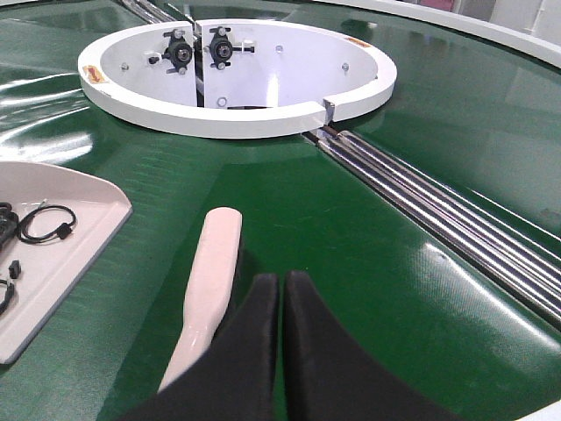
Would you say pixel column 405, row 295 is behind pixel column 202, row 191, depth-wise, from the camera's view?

no

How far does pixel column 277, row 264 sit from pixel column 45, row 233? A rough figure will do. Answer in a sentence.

I get 254 mm.

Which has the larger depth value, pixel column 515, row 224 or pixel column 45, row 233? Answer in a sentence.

Pixel column 515, row 224 is the farther one.

